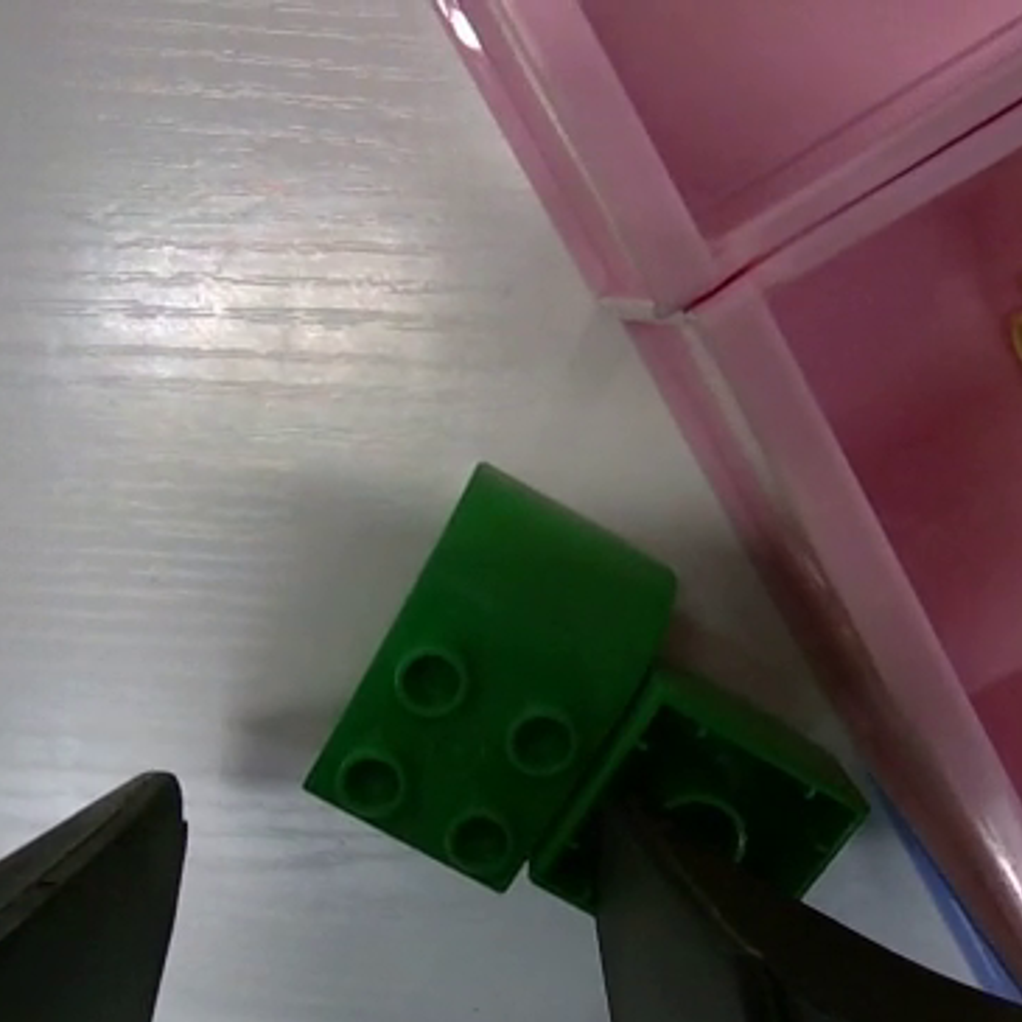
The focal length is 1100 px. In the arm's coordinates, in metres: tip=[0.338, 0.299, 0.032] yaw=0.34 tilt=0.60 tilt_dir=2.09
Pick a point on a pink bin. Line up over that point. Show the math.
Pink bin: pixel (813, 194)
Spot straight below the gripper: (382, 805)
Error right in the image ≈ 0.039 m
Error up in the image ≈ 0.069 m
Image right, in the arm's axes = (cos(yaw), sin(yaw)) = (cos(0.34), sin(0.34)) = (0.943, 0.333)
Image up, in the arm's axes = (-sin(yaw), cos(yaw)) = (-0.333, 0.943)
Move = error right × image right + error up × image up = 0.039 × (0.943, 0.333) + 0.069 × (-0.333, 0.943) = (0.014, 0.078) m
Goal = tip + move = (0.338, 0.299) + (0.014, 0.078) = (0.352, 0.377) m
Distance to move = √(0.014² + 0.078²) = 0.079 m
Lined up to begin with (within 0.02 m)? 0.079 ≥ 0.02, so no
